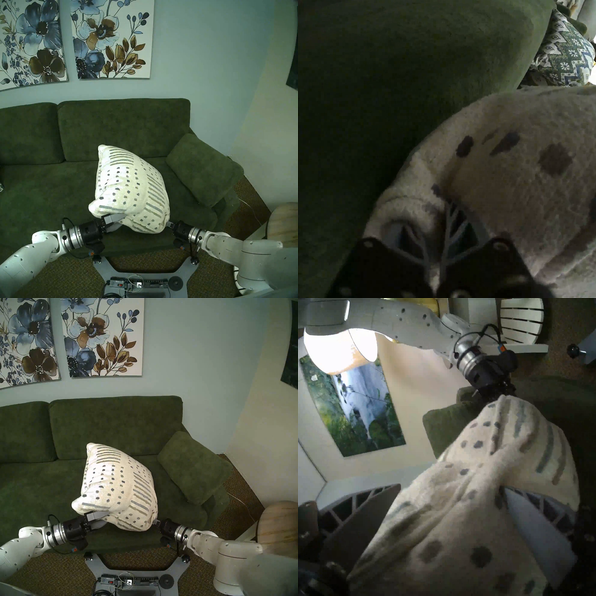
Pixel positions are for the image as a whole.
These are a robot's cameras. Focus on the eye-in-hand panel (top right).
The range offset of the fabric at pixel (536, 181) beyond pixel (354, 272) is 3.0 cm.
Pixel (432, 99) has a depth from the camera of 17.7 cm.
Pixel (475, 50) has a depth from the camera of 24.3 cm.
